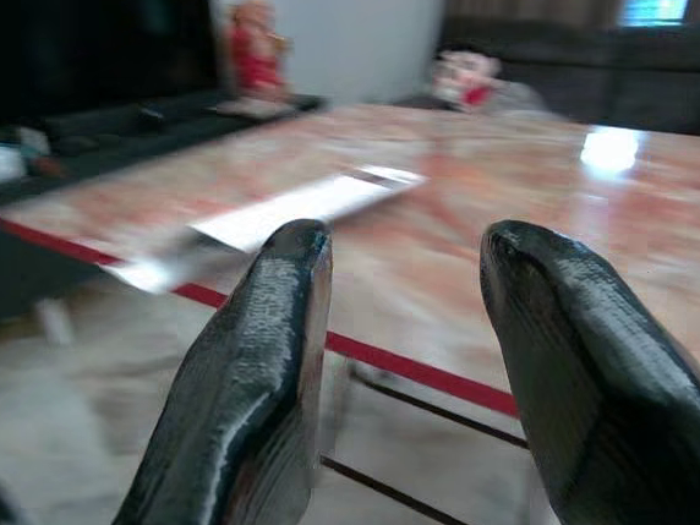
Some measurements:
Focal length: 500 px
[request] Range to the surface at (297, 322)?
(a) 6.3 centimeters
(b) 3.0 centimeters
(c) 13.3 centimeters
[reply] a
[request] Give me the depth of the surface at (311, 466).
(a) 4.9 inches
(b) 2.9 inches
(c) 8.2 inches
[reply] b
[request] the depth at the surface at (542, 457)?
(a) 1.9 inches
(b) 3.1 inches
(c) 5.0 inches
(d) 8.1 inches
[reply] b
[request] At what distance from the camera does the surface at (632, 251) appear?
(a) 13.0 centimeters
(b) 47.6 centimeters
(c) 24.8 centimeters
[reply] b
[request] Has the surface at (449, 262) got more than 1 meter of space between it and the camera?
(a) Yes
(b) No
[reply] b
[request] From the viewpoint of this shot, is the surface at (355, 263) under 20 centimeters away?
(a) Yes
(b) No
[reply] b
